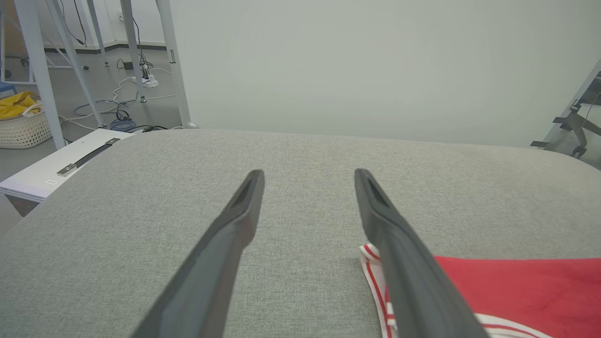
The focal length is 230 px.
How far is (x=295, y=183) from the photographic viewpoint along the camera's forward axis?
32.8 centimetres

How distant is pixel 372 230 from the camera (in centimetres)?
8.3

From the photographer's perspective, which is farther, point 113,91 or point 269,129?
point 113,91

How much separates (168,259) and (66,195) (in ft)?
0.68

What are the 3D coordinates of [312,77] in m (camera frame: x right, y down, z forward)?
(0.037, -0.234, 0.635)

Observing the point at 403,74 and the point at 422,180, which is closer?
the point at 422,180

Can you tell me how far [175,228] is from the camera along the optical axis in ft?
0.84

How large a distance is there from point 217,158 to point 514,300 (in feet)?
1.32

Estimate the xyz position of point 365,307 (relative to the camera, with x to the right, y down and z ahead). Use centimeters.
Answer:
(6.0, 13.3, 20.4)

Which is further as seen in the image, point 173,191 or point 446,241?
point 173,191

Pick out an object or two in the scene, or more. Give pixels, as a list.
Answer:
- wicker basket (24, 129)

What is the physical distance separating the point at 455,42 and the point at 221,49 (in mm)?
605

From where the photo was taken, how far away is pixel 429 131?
72.7 cm

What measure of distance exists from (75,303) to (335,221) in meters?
0.26

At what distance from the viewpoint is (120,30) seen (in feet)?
8.14

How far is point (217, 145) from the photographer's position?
40.8 cm

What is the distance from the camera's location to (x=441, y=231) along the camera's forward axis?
27.6cm

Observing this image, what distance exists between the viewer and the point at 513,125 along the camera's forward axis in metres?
0.71
